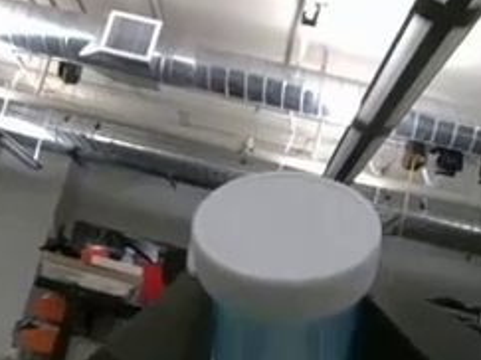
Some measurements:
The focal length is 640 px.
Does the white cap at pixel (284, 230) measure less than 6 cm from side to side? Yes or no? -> Yes
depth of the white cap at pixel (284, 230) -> 8.3 cm
